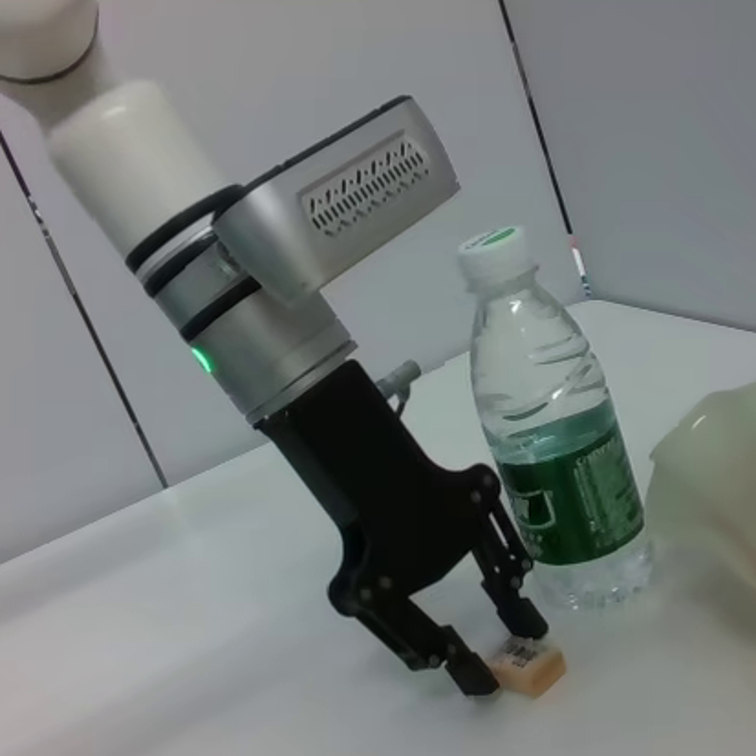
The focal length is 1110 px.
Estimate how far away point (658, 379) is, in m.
0.76
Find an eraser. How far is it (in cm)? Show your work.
Pixel: (526, 667)
Opposite edges: (503, 690), (549, 643)
Size in the image = sqrt((549 - 503)**2 + (690 - 643)**2) = 66 px
True size ~ 2.8 cm
Distance from the camera = focal length * true size / size in the image = 1110 * 2.8 / 66 = 47.1 cm
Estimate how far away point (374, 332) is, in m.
0.94
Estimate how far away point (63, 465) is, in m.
0.87
